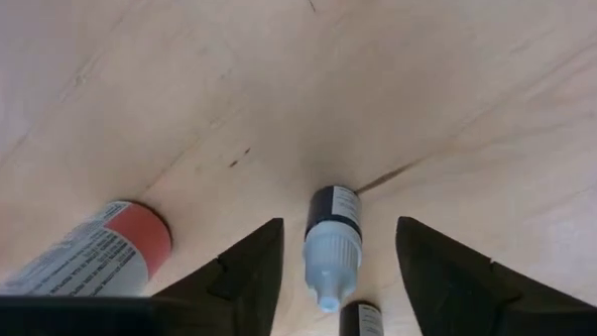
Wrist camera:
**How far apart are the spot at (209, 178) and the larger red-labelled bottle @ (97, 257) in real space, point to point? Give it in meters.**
Approx. 0.046 m

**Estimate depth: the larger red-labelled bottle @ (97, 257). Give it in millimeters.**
Approx. 107 mm

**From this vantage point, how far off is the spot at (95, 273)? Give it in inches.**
Approx. 4.0 in

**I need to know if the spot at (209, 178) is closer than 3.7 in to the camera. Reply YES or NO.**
NO

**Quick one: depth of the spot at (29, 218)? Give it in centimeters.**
Approx. 14.6 cm

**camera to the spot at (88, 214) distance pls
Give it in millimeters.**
Approx. 142 mm

